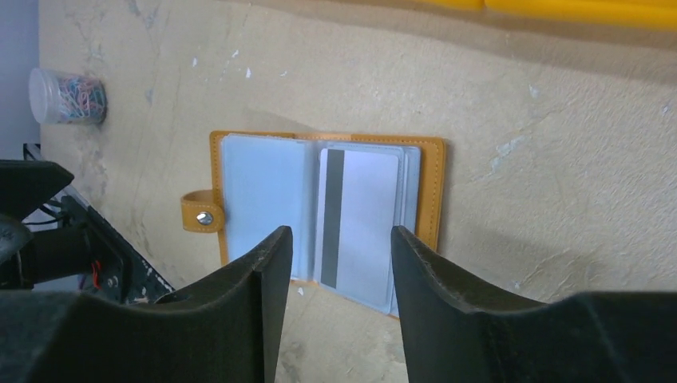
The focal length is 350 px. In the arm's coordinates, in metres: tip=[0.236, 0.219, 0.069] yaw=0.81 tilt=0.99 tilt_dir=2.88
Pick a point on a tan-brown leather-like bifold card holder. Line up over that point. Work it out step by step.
Tan-brown leather-like bifold card holder: at (203, 201)
Spot straight below the gripper: (392, 220)
Offset right in the image ≈ -0.128 m
Offset up in the image ≈ 0.007 m
Image right, in the arm's axes = (cos(yaw), sin(yaw)) = (cos(0.81), sin(0.81)) = (0.689, 0.724)
Image up, in the arm's axes = (-sin(yaw), cos(yaw)) = (-0.724, 0.689)
Move = offset right × image right + offset up × image up = -0.128 × (0.689, 0.724) + 0.007 × (-0.724, 0.689) = (-0.093, -0.088) m
New position = tip + move = (0.236, 0.219) + (-0.093, -0.088) = (0.143, 0.131) m
Length of the move = √((-0.093)² + (-0.088)²) = 0.128 m
Already lined up (within 0.02 m)? 0.128 ≥ 0.02, so no
